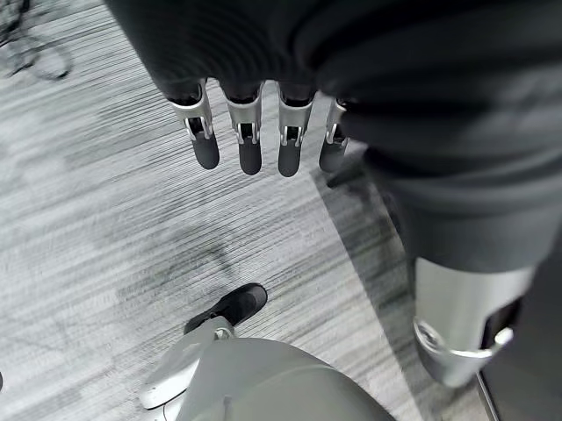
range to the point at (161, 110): 61 cm
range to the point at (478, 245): 8 cm
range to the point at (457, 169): 7 cm
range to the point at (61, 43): 58 cm
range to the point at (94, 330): 55 cm
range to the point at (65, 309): 54 cm
